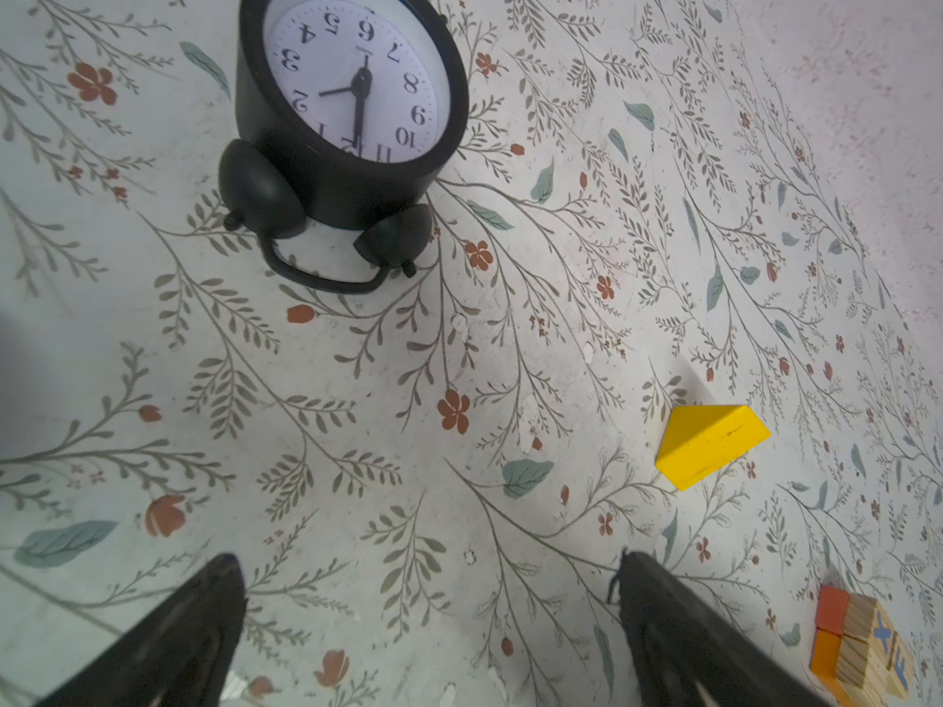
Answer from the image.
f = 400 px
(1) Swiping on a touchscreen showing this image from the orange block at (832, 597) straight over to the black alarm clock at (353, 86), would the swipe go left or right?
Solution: Left
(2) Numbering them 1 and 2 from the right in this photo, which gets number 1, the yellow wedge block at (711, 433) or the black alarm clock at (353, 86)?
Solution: The yellow wedge block
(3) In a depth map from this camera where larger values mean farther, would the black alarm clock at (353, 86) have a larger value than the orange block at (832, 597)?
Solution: No
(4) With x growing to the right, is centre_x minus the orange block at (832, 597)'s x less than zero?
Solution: Yes
